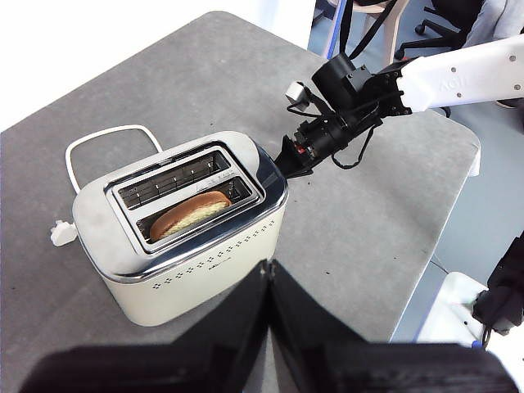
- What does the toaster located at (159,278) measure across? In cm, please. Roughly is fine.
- Close to 24 cm.
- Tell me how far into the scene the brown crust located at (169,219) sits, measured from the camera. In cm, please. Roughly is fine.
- Looks like 42 cm.
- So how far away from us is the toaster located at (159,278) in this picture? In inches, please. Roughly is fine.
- It's 16 in away.
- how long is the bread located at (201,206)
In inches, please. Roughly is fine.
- My estimate is 4 in.
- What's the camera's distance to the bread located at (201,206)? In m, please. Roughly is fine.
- It's 0.44 m away.
